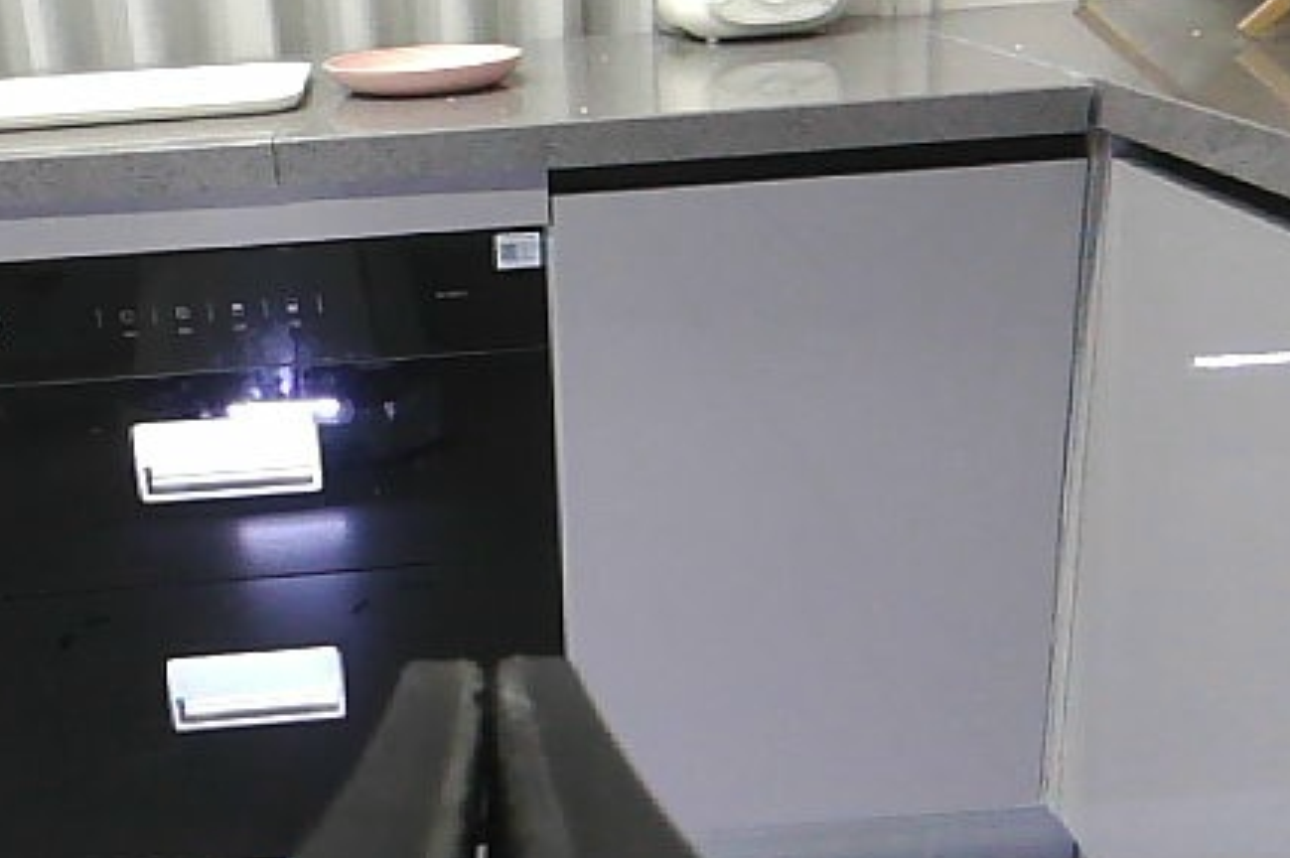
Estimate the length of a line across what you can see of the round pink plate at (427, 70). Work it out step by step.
True size ≈ 17.7 cm
Opposite edges: (326, 70), (510, 70)
Size in pixels = 510 - 326 = 184 px
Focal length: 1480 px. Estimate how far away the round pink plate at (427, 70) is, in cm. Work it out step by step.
Distance from the camera = focal length * true size / size in pixels = 1480 * 17.7 / 184 = 142.4 cm
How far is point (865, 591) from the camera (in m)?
1.382
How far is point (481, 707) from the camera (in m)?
0.107
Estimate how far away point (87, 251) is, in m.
1.243
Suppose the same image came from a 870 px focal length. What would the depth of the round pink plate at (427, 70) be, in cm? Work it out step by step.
Distance from the camera = focal length * true size / size in pixels = 870 * 17.7 / 184 = 83.7 cm
